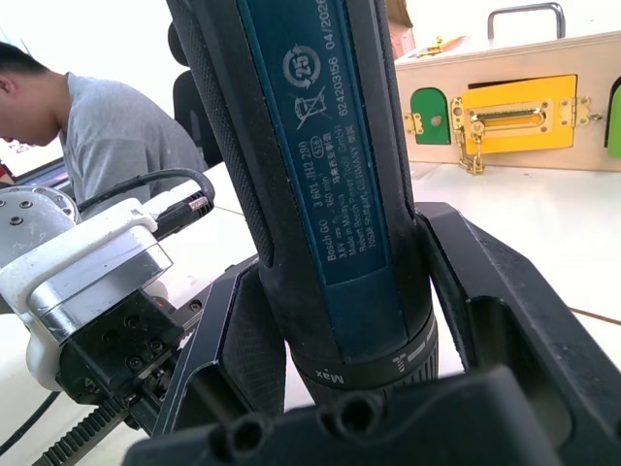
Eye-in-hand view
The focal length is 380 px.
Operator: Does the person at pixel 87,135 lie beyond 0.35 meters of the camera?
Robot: yes
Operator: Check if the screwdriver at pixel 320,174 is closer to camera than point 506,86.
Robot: yes
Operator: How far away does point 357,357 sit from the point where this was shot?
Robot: about 0.076 meters
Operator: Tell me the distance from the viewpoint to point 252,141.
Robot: about 0.060 meters
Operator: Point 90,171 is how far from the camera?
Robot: about 0.820 meters
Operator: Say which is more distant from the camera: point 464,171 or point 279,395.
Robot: point 464,171
